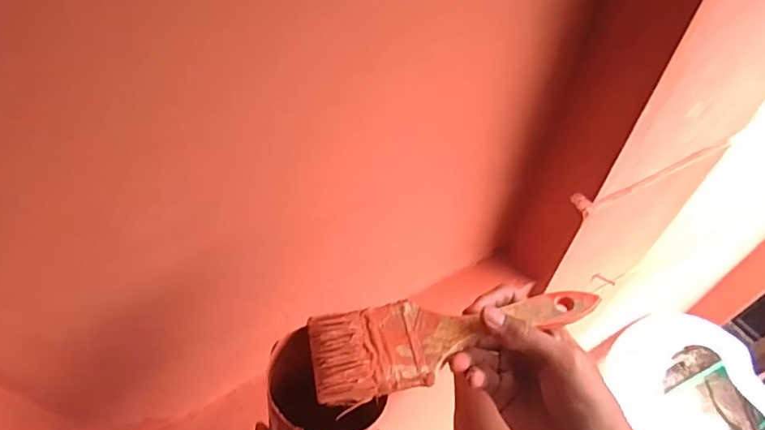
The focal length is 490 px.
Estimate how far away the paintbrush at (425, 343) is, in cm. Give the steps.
Edge pixels: (311, 356), (600, 301)
Real span parallel to the image plane ≈ 20.4 cm
Span in pixels = √((600 - 311)² + (356 - 301)²) = 294 px
Depth = focal length × real span / span in pixels = 490 × 20.4 / 294 = 34.0 cm
